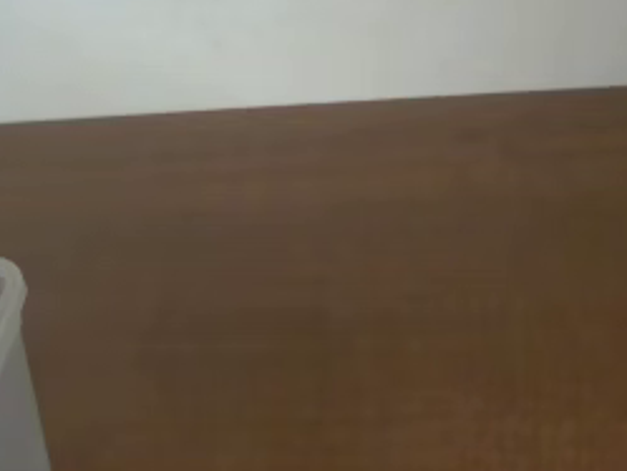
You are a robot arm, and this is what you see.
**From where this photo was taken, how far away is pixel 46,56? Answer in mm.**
611 mm

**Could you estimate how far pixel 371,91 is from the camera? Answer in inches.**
24.5 in

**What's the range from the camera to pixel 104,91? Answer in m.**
0.626 m

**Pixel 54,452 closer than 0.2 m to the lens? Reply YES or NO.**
NO

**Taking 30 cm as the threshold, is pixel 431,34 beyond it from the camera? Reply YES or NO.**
YES

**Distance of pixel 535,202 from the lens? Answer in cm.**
48.5 cm

